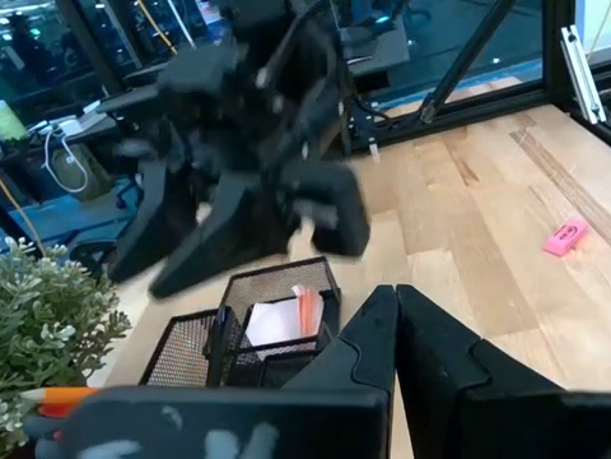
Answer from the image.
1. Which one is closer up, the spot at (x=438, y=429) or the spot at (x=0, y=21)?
The spot at (x=438, y=429) is closest.
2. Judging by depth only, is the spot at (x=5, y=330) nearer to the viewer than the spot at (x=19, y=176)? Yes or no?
yes
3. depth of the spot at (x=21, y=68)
About 3024 millimeters.
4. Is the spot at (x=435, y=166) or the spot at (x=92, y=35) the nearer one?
The spot at (x=435, y=166), I think.
